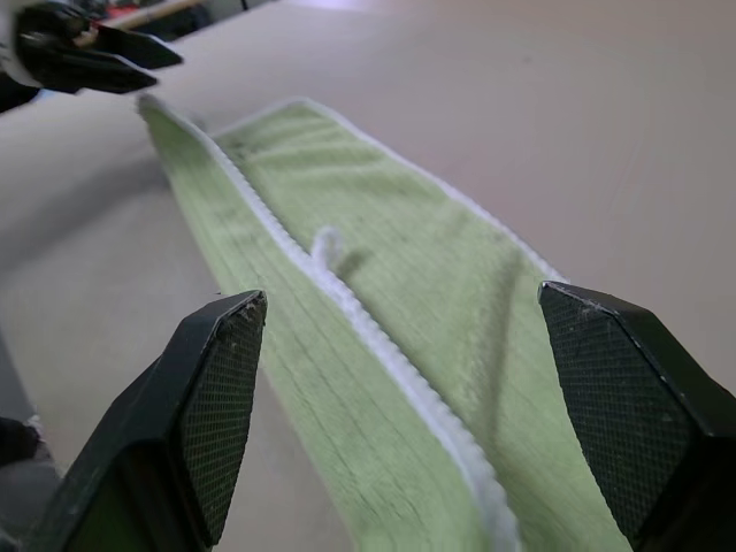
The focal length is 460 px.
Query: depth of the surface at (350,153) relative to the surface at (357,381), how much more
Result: roughly 14.3 cm
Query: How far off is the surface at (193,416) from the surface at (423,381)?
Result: roughly 14.0 cm
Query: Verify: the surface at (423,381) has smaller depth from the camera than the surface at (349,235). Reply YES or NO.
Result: YES
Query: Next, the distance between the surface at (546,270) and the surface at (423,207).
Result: roughly 8.8 cm
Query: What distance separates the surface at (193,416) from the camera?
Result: roughly 6.2 cm
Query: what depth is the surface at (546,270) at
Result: roughly 22.9 cm
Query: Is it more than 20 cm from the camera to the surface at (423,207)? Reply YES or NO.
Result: YES
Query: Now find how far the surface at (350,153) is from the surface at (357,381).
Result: roughly 20.2 cm
